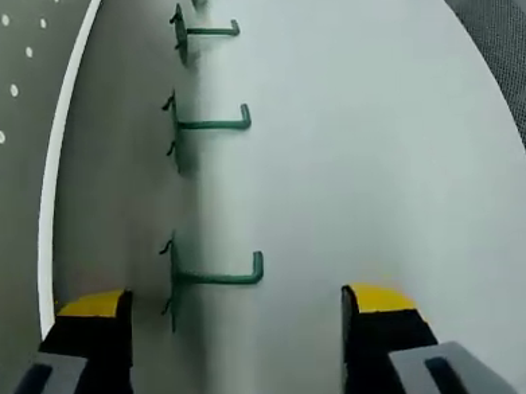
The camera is 5.3 inches above the table.
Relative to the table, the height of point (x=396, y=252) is 0.0 inches.
